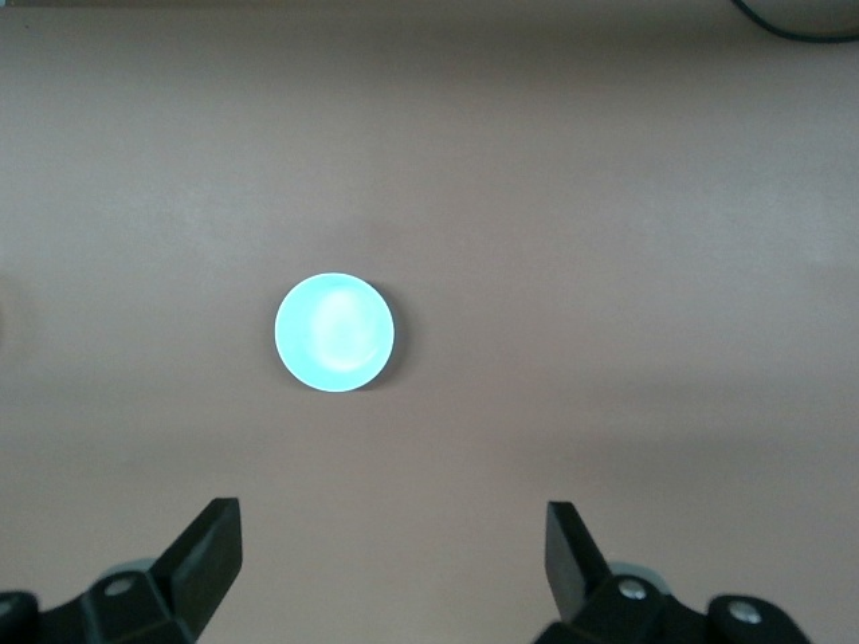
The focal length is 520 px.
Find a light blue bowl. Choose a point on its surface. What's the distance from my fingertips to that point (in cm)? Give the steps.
Where the fingertips would meet: at (398, 513), depth ≈ 16.4 cm
Light blue bowl: at (332, 322), depth ≈ 55.2 cm
Ahead = object depth - fingertip depth = 55.2 - 16.4 = 38.8 cm
Right of the fingertips ≈ -9.6 cm
Down from the fingertips ≈ -6.1 cm
Distance = √(ahead² + right² + down²) = √(38.8² + (-9.6)² + (-6.1)²) = 40.4 cm
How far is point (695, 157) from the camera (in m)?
0.54
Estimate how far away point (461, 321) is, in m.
0.56
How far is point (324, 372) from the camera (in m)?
0.55
